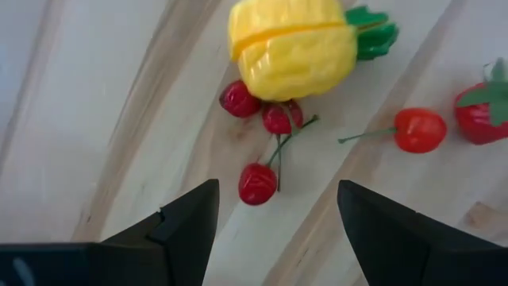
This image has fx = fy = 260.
<question>How far is the red berry at (240, 103) laterally from where the fingertips are?</question>
<answer>left: 0.7 inches</answer>
<question>To aim the TCP right at the red berry at (240, 103), is that up or down in the image?</question>
<answer>up</answer>
<question>How far forward of the tool tip is the red berry at (240, 103), along the tool axis?</question>
<answer>1.4 inches</answer>
